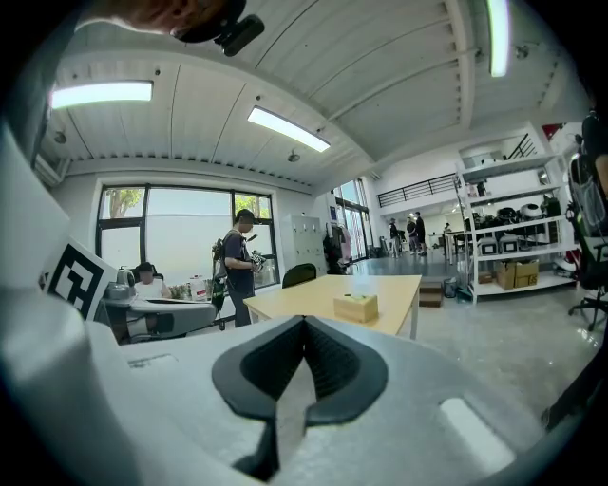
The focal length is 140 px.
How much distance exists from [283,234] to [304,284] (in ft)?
5.589

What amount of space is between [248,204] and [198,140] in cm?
154.0

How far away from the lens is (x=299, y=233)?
275.8 centimetres

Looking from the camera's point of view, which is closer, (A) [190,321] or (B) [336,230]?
(A) [190,321]

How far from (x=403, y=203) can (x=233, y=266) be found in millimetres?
4960

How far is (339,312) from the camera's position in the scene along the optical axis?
54.6 centimetres

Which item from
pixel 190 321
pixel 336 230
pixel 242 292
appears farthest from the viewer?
pixel 336 230

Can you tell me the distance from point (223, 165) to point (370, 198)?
454.5 cm

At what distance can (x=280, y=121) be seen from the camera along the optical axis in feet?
3.986

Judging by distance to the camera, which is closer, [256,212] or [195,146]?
[195,146]

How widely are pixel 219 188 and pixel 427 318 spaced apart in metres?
3.875

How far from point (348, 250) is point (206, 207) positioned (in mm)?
3622

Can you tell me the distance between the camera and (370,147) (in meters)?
2.155

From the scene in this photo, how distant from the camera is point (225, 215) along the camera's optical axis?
8.148ft

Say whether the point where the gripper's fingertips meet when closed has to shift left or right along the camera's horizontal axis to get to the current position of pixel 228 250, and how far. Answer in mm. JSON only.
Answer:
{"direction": "left", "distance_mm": 716}

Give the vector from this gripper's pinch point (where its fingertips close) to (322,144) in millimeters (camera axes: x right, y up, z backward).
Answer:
(217, 1330, -1556)

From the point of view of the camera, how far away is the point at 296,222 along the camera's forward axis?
2.748 metres

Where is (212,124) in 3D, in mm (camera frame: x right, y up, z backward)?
(-1163, 1447, -1277)

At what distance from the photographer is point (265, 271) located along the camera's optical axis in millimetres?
2985

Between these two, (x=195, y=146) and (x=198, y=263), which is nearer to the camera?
(x=195, y=146)

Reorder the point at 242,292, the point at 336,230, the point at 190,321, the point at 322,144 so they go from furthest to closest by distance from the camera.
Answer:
the point at 336,230, the point at 322,144, the point at 242,292, the point at 190,321

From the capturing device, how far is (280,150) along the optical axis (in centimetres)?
207.7

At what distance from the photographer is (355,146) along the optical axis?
6.317 ft

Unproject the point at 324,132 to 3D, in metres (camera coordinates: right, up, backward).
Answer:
(0.261, 1.599, -1.781)

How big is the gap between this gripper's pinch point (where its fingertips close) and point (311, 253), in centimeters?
280.3

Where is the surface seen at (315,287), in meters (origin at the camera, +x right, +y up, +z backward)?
(0.080, -0.386, -1.179)

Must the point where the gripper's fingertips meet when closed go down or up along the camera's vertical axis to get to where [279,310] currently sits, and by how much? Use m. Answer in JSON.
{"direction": "down", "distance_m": 0.330}
